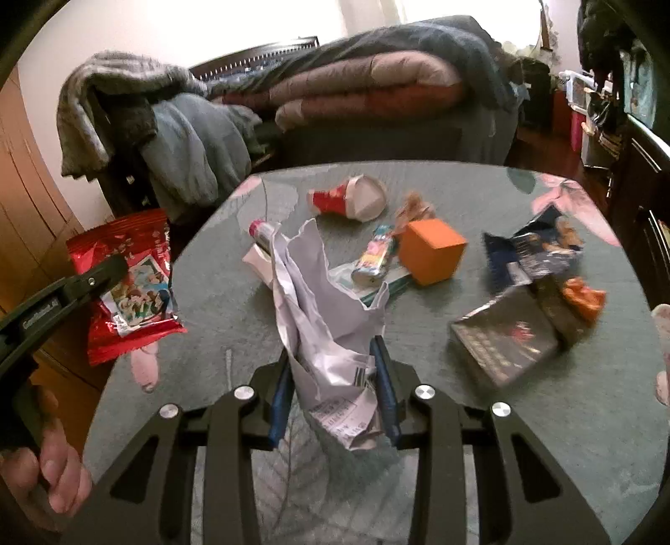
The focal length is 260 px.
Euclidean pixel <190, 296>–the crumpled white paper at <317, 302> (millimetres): 206
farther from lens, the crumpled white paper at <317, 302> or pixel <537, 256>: pixel <537, 256>
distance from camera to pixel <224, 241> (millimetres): 304
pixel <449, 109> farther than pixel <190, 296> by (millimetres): 167
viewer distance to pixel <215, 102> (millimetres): 884
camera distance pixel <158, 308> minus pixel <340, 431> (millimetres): 46
